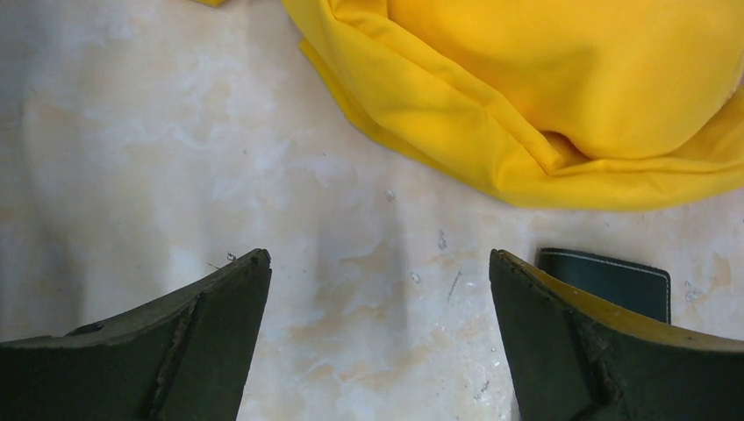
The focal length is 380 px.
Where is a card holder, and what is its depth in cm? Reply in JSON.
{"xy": [614, 282], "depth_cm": 20.1}
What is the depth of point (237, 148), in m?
0.206
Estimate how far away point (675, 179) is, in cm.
18.4
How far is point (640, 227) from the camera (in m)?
0.226
